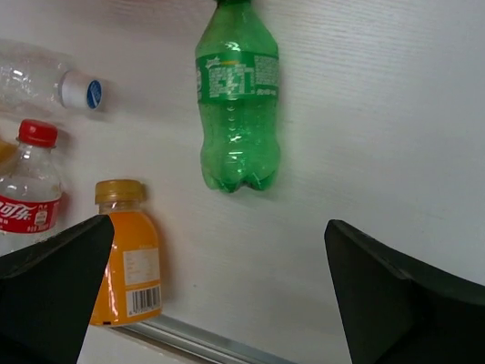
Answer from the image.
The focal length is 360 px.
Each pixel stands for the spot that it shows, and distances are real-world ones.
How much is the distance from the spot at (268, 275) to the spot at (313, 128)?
13.5 cm
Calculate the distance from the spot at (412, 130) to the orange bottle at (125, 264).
24.6 cm
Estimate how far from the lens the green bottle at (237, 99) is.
24.3 cm
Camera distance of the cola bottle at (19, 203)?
30.1 cm
